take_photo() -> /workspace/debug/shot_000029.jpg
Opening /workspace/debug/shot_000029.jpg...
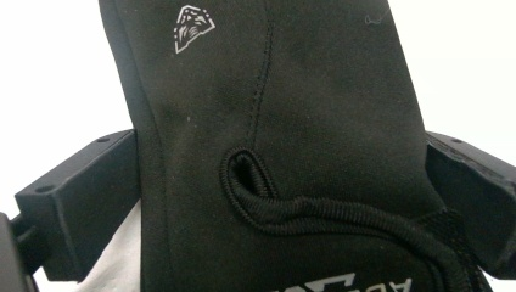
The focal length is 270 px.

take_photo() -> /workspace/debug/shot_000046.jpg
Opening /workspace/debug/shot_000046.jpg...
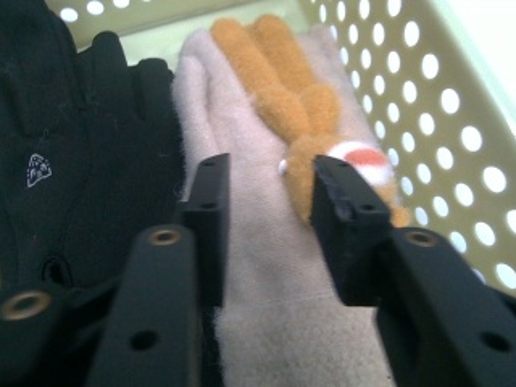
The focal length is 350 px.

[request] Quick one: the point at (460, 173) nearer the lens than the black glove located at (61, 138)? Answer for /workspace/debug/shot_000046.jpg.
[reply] Yes
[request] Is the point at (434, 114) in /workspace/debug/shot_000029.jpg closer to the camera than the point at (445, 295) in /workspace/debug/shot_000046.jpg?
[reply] No
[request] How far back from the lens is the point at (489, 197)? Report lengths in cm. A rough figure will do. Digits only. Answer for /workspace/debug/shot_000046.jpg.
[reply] 12
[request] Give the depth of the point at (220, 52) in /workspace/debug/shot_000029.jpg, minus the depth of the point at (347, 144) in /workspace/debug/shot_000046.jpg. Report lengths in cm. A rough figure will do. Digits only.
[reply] -3
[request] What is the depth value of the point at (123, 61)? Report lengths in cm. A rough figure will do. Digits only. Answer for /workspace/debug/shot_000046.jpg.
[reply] 17
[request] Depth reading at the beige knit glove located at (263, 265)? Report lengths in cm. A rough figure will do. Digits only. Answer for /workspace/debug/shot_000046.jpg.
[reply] 12
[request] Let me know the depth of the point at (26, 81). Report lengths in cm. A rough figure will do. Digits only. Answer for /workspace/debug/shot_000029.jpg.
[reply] 11
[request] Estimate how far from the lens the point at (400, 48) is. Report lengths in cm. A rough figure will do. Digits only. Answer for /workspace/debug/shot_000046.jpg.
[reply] 14
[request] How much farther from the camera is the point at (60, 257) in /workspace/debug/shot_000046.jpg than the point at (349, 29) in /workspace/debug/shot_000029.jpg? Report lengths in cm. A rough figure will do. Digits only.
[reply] 4
